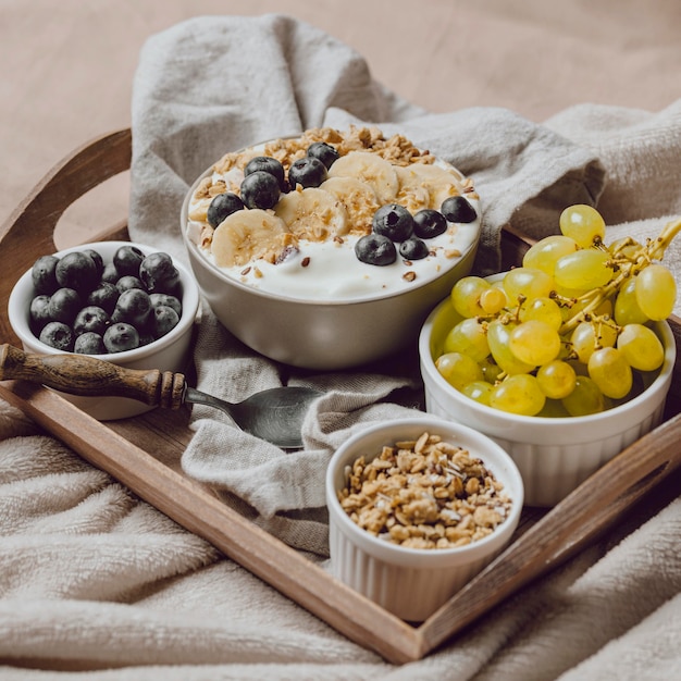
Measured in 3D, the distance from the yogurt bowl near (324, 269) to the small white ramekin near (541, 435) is 0.13m.
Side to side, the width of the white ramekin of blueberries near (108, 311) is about 0.09m.
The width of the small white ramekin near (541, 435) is 0.10m.
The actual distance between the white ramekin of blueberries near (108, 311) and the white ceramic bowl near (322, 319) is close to 0.10m.
